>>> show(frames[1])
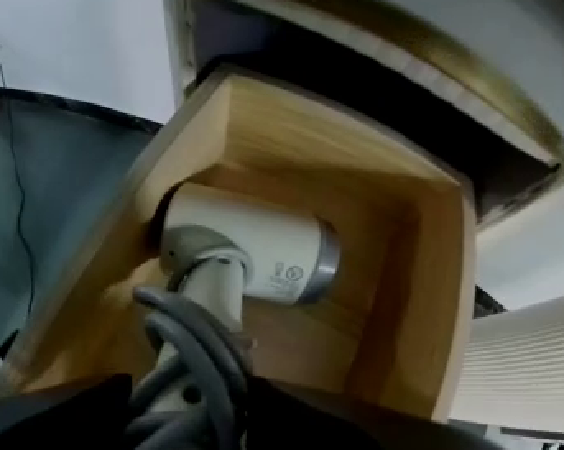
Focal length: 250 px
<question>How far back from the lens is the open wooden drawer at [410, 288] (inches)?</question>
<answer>7.8</answer>
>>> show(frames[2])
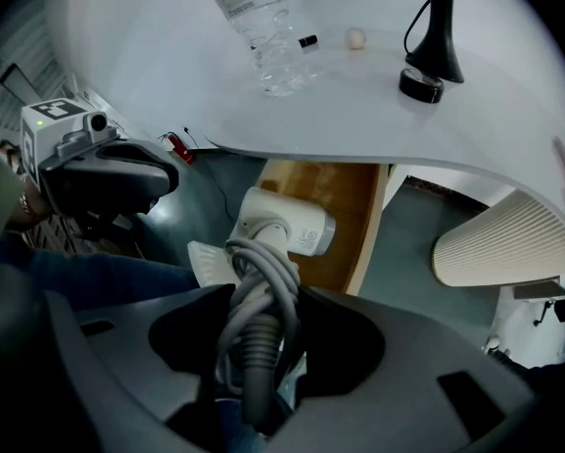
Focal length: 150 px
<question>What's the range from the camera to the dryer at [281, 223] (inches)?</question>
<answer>5.4</answer>
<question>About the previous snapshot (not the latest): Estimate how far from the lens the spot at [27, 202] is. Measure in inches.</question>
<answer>25.3</answer>
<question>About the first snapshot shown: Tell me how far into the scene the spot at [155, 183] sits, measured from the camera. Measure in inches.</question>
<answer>5.2</answer>
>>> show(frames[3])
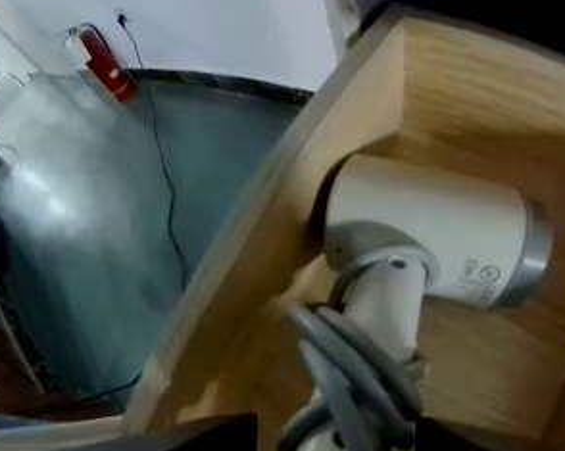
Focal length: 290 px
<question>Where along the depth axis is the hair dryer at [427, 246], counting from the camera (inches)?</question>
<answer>4.8</answer>
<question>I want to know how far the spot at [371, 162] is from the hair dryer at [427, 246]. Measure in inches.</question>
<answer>2.1</answer>
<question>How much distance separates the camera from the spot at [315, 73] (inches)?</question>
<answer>35.1</answer>
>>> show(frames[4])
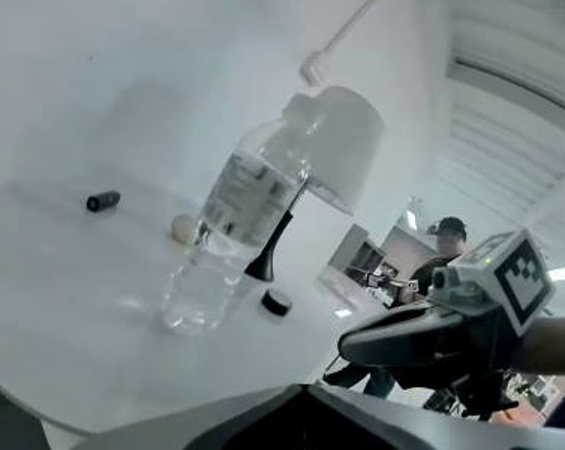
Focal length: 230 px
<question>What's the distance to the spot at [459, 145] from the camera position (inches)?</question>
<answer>86.5</answer>
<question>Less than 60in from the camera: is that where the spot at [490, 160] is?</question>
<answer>no</answer>
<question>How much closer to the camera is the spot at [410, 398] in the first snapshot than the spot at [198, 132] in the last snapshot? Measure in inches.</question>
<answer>18.6</answer>
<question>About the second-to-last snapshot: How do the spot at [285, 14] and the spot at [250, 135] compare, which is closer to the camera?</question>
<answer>spot at [285, 14]</answer>
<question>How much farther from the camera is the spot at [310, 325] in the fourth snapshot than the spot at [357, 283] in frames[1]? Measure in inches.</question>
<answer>4.6</answer>
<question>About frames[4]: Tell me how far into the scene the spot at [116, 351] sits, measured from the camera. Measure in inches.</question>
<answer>5.1</answer>
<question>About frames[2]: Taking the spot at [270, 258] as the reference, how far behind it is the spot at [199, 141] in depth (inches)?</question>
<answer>44.7</answer>
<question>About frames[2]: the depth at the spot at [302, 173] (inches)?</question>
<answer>13.7</answer>
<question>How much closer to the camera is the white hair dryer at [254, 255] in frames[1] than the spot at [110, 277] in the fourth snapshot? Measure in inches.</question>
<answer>2.0</answer>
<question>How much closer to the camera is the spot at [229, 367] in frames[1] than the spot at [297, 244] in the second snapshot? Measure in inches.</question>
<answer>2.7</answer>
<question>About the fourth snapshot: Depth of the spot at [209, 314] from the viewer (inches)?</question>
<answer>7.5</answer>
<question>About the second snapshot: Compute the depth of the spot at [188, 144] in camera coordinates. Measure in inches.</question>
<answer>51.7</answer>
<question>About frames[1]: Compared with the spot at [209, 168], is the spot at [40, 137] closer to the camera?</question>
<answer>no</answer>
